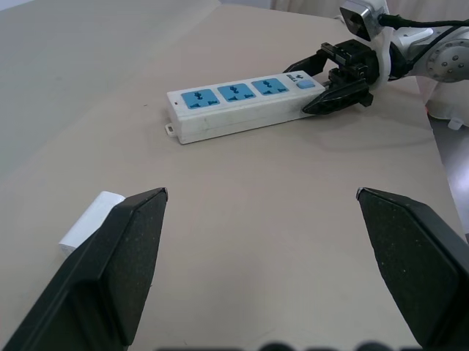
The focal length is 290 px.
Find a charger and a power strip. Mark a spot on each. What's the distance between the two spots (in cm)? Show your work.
Charger: at (87, 223), depth ~ 19.0 cm
Power strip: at (242, 107), depth ~ 29.5 cm
Difference across the image ~ 14.7 cm
Depth difference = 29.5 - 19.0 = 10.5 cm
Distance = sqrt(difference across the image**2 + depth difference**2) = sqrt(14.7**2 + 10.5**2) = 18.1 cm
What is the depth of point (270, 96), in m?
0.308
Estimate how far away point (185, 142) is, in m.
0.294
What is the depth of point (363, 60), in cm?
32.4
